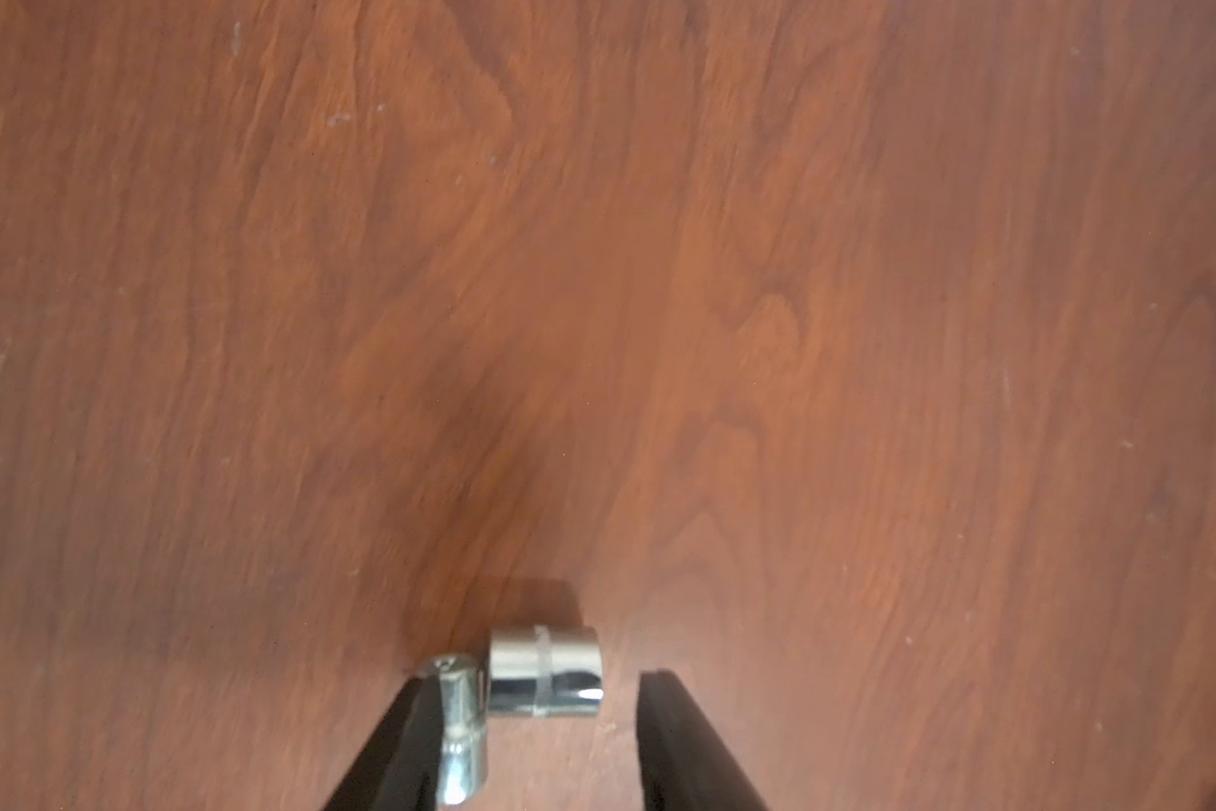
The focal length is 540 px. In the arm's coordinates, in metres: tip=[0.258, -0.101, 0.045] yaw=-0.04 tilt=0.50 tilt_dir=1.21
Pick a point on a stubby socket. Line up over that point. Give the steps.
Stubby socket: pixel (545, 671)
Going straight down, the gripper lands at: (530, 634)
Error right in the picture ≈ 0.002 m
Error up in the picture ≈ -0.007 m
Picture right, in the arm's axes = (cos(yaw), sin(yaw)) = (cos(-0.04), sin(-0.04)) = (0.999, -0.040)
Picture up, in the arm's axes = (-sin(yaw), cos(yaw)) = (0.040, 0.999)
Move = error right * picture right + error up * picture up = 0.002 * (0.999, -0.040) + (-0.007) * (0.040, 0.999) = (0.002, -0.007) m
Target = tip + move = (0.258, -0.101) + (0.002, -0.007) = (0.260, -0.108) m
Distance to move = sqrt(0.002^2 + (-0.007)^2) = 0.007 m
Lined up before moving (within 0.02 m)? 0.007 < 0.02, so yes
